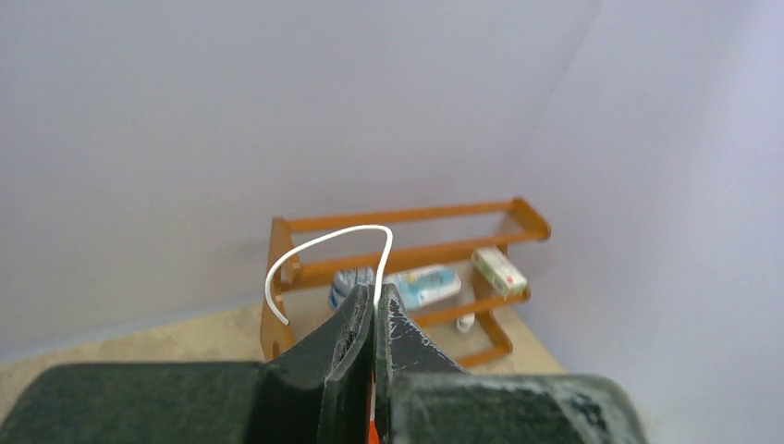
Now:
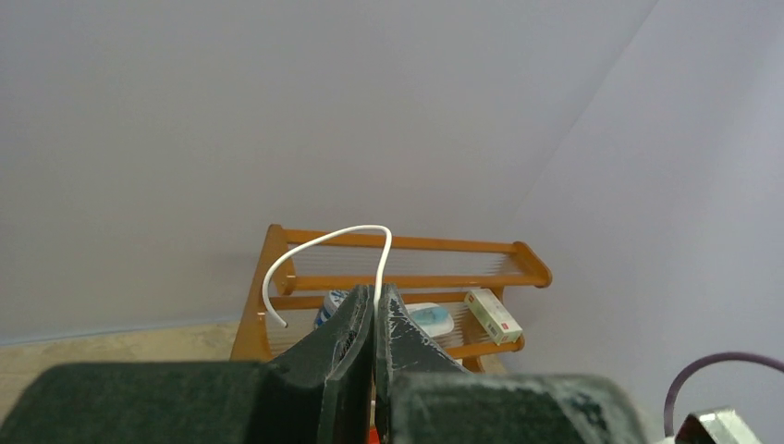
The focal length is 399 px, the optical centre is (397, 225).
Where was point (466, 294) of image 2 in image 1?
[472, 252]
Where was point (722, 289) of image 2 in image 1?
[719, 226]
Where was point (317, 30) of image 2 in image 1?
[288, 26]
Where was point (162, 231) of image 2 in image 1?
[179, 234]
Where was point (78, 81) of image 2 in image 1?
[76, 115]
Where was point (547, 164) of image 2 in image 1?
[543, 114]
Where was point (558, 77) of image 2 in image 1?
[543, 26]
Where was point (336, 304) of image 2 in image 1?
[345, 285]
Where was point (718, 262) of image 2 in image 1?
[715, 199]
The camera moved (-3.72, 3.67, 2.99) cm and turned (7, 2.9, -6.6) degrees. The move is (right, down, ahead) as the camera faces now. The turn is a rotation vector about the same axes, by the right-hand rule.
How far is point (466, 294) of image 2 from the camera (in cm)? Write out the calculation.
In image 1: (472, 252)
Lens distortion: small
With the camera's turn undone = (472, 252) rotated by (-7, -2.9, 6.6) degrees = (446, 309)
Disparity in x = 446 - 466 = -20 px
Pixels from centre = 446 - 397 = 49 px
Depth = (focal length * move right - pixels from centre * move ahead) / disparity = (399 * (-3.72) - 49 * 2.99) / (-20) = (-1484.28 - 146.51) / (-20) = -1630.79 / (-20) = 81.5 cm
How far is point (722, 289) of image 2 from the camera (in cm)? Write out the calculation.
In image 1: (719, 226)
Lens distortion: small
With the camera's turn undone = (719, 226) rotated by (-7, -2.9, 6.6) degrees = (686, 309)
Disparity in x = 686 - 722 = -36 px
Pixels from centre = 686 - 397 = 289 px
Depth = (focal length * move right - pixels from centre * move ahead) / disparity = (399 * (-3.72) - 289 * 2.99) / (-36) = (-1484.28 - 864.11) / (-36) = -2348.39 / (-36) = 65.2 cm
